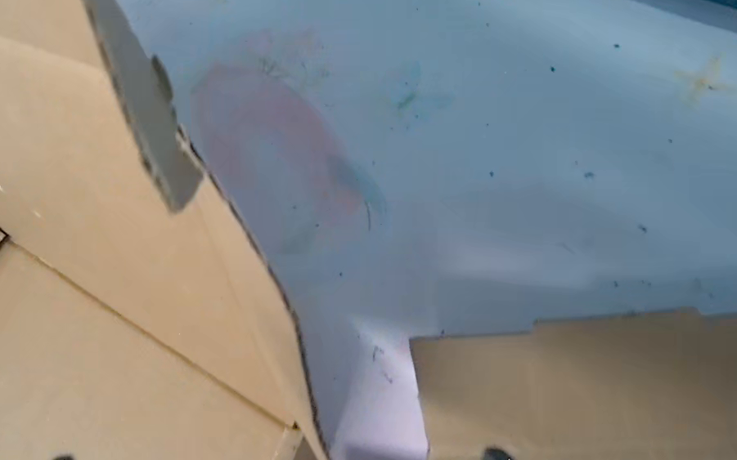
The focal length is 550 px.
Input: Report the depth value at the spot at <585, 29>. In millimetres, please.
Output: The camera is 346 millimetres from the spot at <585, 29>.
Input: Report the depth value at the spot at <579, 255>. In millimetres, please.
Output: The camera is 297 millimetres from the spot at <579, 255>.
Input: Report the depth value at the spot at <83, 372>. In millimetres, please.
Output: The camera is 321 millimetres from the spot at <83, 372>.
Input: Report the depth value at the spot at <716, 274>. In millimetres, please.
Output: The camera is 283 millimetres from the spot at <716, 274>.
